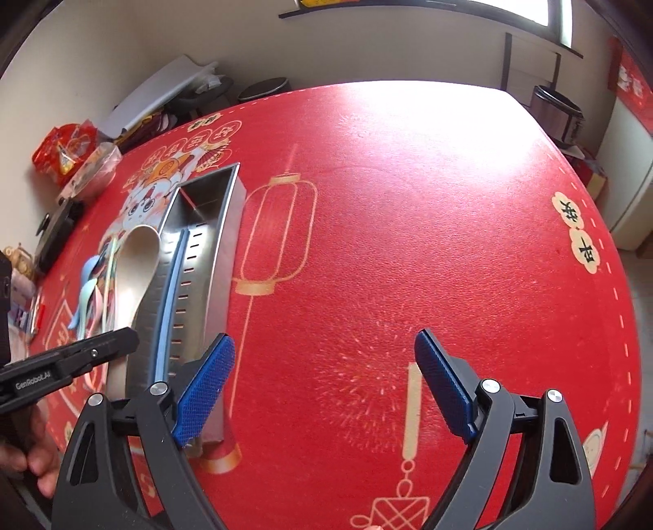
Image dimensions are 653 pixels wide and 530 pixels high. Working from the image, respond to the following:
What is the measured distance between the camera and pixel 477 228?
20.1 cm

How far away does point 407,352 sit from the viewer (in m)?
0.166

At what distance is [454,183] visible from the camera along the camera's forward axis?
0.762 ft

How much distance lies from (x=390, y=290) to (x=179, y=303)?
203 mm

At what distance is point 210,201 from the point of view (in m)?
0.295

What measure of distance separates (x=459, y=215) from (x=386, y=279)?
0.329 ft

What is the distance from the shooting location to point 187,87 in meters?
0.766

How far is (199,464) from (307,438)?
0.338 feet

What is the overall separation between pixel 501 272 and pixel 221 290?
0.240 meters

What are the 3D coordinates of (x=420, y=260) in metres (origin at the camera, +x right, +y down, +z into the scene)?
(0.081, -0.009, 0.199)

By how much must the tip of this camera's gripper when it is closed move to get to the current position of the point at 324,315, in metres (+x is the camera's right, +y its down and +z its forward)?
(0.001, -0.002, 0.064)

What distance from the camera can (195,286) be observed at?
9.20 inches

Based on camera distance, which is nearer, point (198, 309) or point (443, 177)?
point (198, 309)

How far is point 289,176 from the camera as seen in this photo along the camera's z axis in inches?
11.28

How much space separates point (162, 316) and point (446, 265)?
10.69 inches

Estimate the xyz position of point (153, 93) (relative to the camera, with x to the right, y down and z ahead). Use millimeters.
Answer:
(-743, -781, 710)

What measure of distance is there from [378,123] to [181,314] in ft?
1.149

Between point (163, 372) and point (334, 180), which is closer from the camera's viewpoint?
point (163, 372)

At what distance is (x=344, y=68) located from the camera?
2.911ft

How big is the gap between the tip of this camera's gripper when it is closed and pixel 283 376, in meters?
0.069

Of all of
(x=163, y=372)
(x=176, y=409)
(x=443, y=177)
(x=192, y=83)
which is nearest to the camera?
(x=176, y=409)

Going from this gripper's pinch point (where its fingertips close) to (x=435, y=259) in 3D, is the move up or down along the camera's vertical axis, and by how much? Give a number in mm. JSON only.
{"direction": "up", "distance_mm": 46}

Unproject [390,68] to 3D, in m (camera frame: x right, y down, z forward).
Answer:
(0.314, -0.933, 0.851)

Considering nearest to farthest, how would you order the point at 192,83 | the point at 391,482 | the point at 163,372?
the point at 391,482, the point at 163,372, the point at 192,83

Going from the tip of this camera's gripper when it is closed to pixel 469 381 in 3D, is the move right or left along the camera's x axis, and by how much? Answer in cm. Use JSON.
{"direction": "right", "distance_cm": 5.1}

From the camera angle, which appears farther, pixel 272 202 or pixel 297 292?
pixel 272 202

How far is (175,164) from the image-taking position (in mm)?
396
